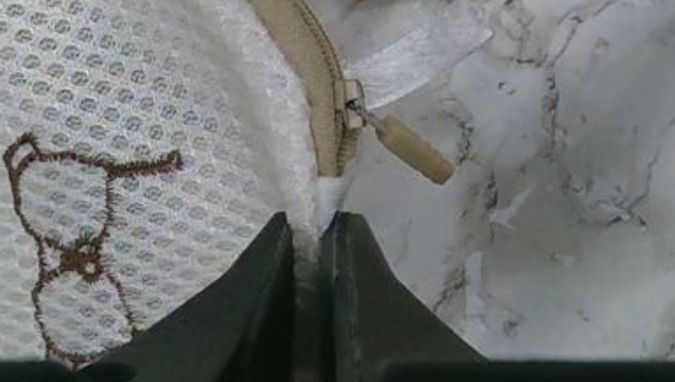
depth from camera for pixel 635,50 26.5 cm
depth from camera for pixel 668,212 26.4 cm
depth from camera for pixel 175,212 15.5 cm
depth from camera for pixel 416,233 26.7 cm
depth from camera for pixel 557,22 26.6 cm
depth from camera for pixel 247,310 9.6 cm
